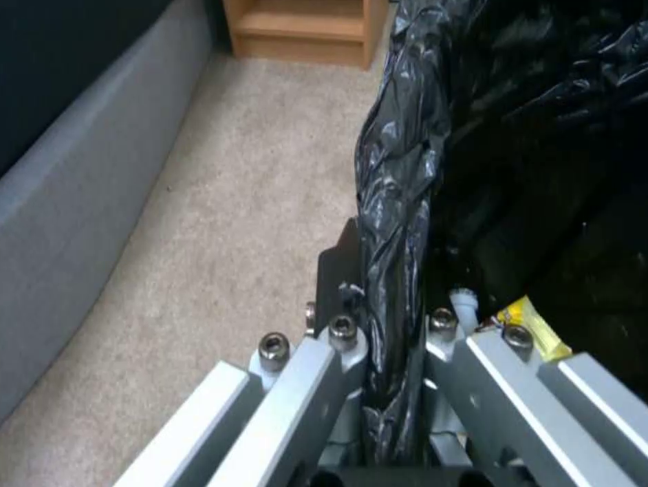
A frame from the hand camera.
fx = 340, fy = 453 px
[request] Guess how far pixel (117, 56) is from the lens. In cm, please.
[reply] 55.4 cm.
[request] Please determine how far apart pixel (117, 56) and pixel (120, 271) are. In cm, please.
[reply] 27.2 cm.
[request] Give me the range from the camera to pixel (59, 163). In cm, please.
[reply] 43.3 cm.
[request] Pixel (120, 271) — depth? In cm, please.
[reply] 55.3 cm.
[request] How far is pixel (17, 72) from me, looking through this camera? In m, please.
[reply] 0.403 m.
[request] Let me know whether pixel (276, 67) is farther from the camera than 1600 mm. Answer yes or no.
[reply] No.
